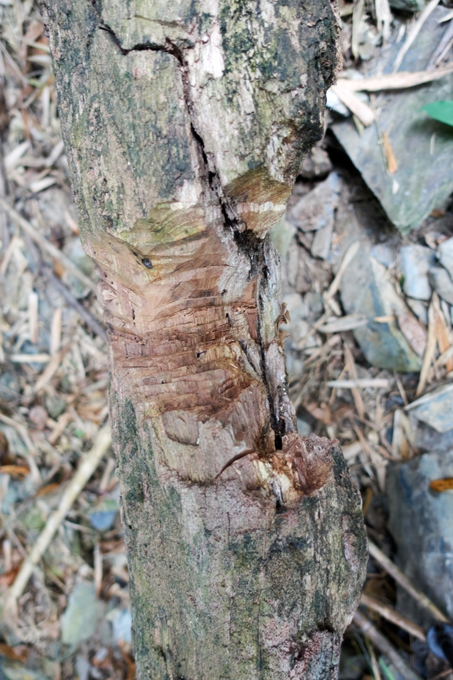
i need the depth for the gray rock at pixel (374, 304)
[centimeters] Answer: 38.3 centimeters.
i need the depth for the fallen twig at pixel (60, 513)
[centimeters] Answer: 41.6 centimeters.
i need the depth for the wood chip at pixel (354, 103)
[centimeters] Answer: 35.1 centimeters.
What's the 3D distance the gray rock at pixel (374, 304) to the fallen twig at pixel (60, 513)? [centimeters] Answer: 28.0 centimeters.
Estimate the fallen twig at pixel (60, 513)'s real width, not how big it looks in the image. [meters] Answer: 0.008 meters.
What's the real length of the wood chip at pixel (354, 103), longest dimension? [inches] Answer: 1.3 inches.
